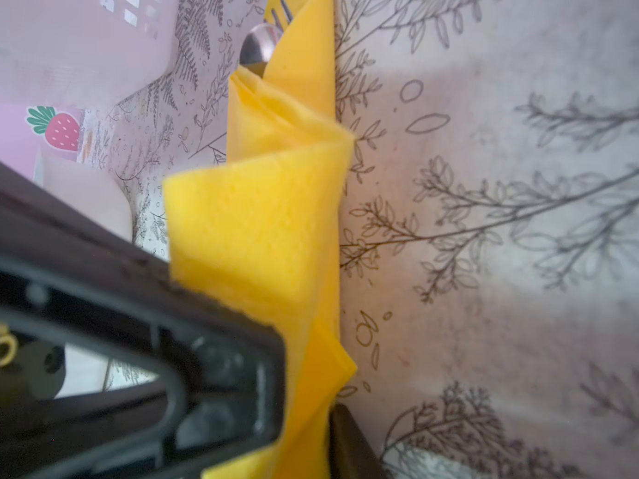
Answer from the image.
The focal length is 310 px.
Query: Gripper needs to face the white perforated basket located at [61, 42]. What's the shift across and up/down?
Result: Left 12.4 cm, then up 10.6 cm.
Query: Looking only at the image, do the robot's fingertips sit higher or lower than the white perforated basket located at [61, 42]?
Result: Lower.
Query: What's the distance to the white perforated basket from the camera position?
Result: 17.4 cm.
